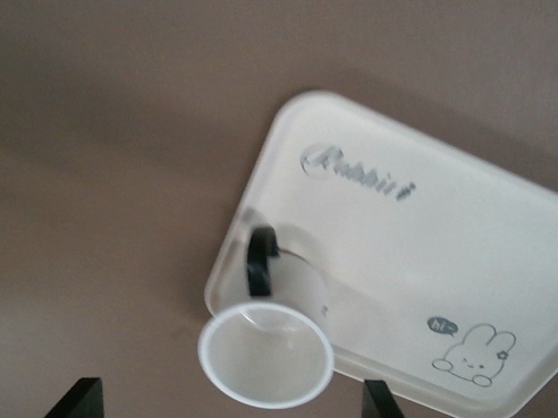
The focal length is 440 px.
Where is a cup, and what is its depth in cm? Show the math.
Location: (268, 351)
Edges: (242, 402), (311, 266)
Size in the image = sqrt((311 - 242)^2 + (402 - 266)^2) = 153 px
Actual size: about 11.9 cm
Distance from the camera = focal length * actual size / size in the image = 440 * 11.9 / 153 = 34.2 cm
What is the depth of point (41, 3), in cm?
30.6
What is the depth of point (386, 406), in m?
0.13
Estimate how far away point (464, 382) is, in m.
0.40
